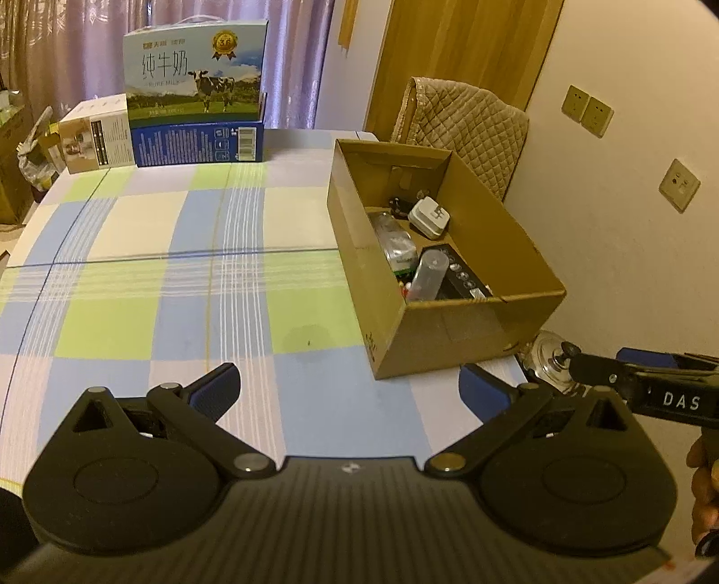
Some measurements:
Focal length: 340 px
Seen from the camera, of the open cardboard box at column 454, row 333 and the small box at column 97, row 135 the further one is the small box.
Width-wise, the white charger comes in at 6.8 centimeters.
